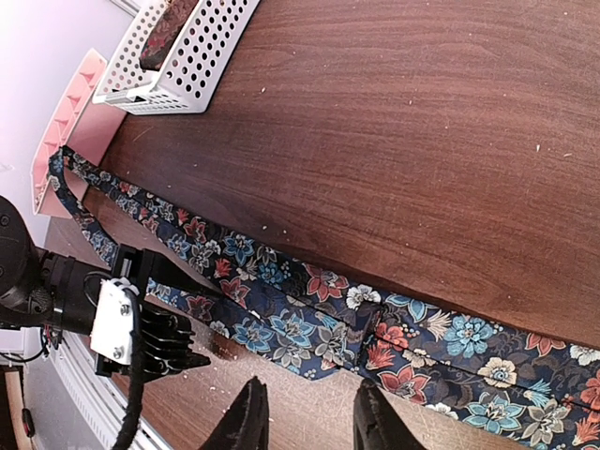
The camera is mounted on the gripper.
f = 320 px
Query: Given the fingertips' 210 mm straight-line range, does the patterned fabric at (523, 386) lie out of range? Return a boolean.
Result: False
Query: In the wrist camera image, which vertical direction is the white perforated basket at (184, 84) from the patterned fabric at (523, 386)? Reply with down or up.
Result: Up
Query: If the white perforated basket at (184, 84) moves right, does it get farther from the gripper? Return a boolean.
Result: False
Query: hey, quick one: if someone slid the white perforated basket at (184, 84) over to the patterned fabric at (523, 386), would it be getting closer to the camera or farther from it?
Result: Closer
